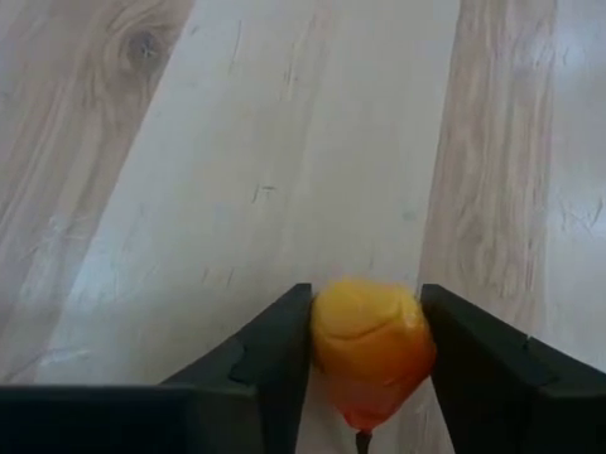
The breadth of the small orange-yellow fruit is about 2.6 cm.
